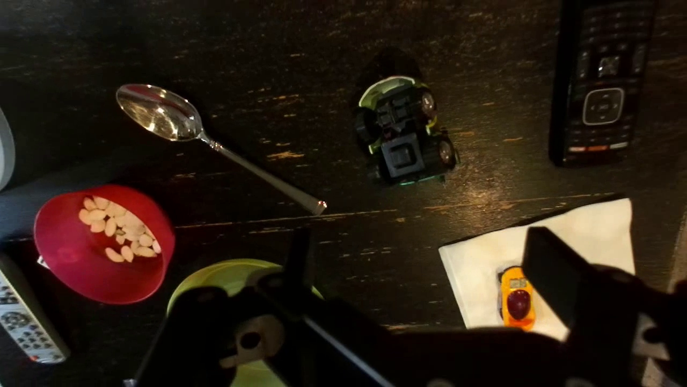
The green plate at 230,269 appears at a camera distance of 0.401 m.
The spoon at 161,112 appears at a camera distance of 0.325 m.
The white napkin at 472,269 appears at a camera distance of 0.383 m.
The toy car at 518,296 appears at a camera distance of 0.375 m.
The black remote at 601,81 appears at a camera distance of 0.283 m.
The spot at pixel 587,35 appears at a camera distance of 0.272 m.
